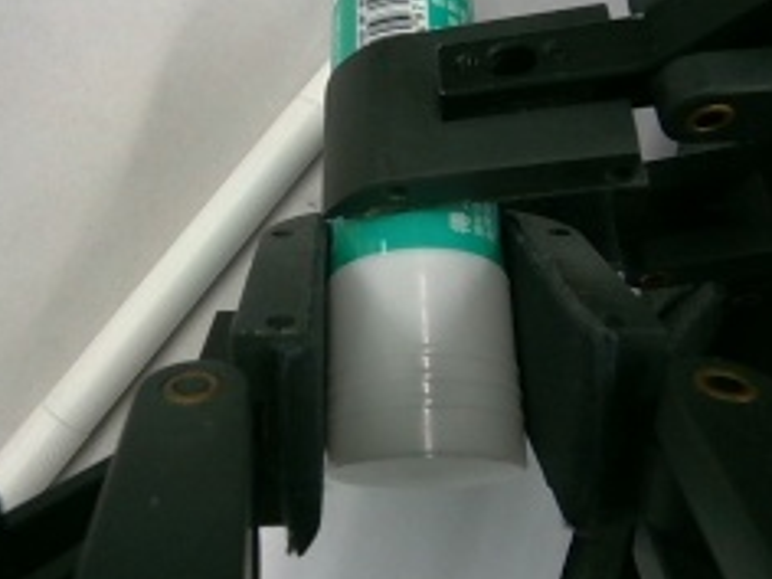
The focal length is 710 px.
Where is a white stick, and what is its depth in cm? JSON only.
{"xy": [27, 466], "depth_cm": 14.7}
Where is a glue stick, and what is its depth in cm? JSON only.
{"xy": [426, 426], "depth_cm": 7.3}
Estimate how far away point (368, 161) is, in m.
0.079
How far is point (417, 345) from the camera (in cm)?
7.6
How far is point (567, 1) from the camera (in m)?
0.201
